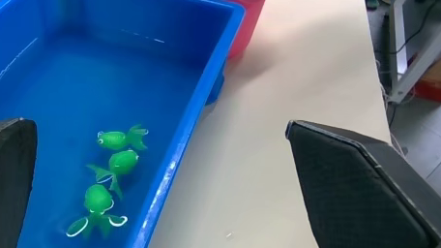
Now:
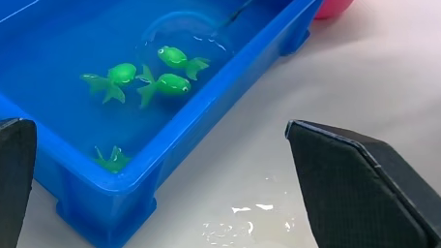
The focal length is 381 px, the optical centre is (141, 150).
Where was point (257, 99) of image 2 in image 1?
[196, 156]
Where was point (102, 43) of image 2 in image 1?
hidden
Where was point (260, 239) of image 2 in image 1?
out of view
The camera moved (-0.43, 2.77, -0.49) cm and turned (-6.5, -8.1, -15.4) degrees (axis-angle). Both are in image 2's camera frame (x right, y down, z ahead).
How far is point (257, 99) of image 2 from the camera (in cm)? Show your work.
Match in image 1: (196, 156)
Lens distortion: small
Corrected for the turn = (196, 156) rotated by (6.5, 8.1, 15.4) degrees = (254, 135)
Disparity in y = 135 - 99 = 36 px
Pixels from centre = 135 - 150 = -15 px
Depth = (focal length * move down - pixels from centre * move ahead) / disparity = (381 * 2.77 - (-15) * (-0.49)) / 36 = (1055.37 - 7.35) / 36 = 1048.02 / 36 = 29.1 cm
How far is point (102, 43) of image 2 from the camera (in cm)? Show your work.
Match in image 1: hidden, so can't triangulate
Depth by eye ≈ 29.4 cm
